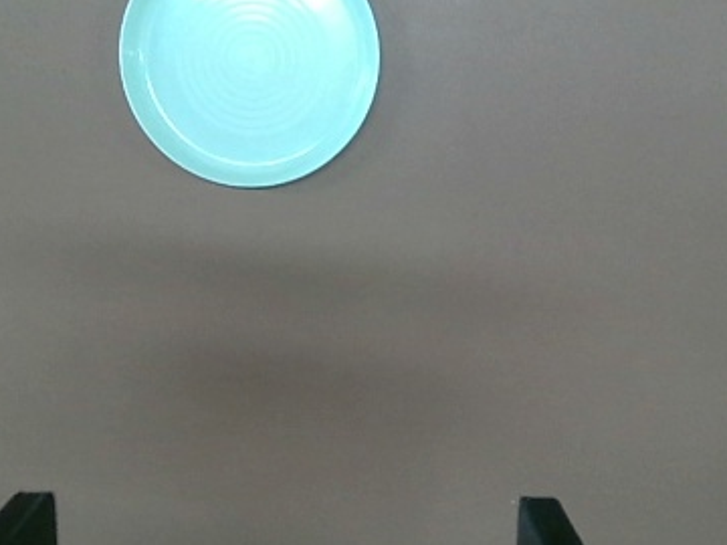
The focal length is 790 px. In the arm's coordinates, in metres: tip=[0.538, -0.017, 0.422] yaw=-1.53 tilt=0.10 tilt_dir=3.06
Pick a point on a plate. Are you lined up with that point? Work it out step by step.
Plate: at (249, 33)
Going straight down, the gripper lands at: (332, 194)
Offset right in the image ≈ -0.056 m
Offset up in the image ≈ 0.119 m
Image right, in the arm's axes = (cos(yaw), sin(yaw)) = (cos(-1.53), sin(-1.53)) = (0.041, -0.999)
Image up, in the arm's axes = (-sin(yaw), cos(yaw)) = (0.999, 0.041)
Move = offset right * image right + offset up * image up = -0.056 * (0.041, -0.999) + 0.119 * (0.999, 0.041) = (0.117, 0.061) m
New position = tip + move = (0.538, -0.017) + (0.117, 0.061) = (0.655, 0.044) m
Distance to move = sqrt(0.117^2 + 0.061^2) = 0.132 m
Lined up (within 0.02 m)? 0.132 >= 0.02, so no
